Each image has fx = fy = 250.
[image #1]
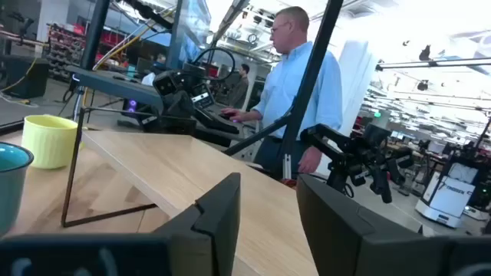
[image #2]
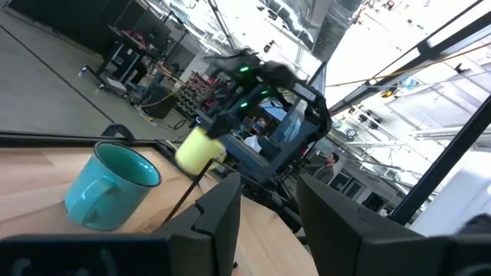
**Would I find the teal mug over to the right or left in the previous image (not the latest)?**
left

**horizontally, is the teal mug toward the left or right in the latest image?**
left

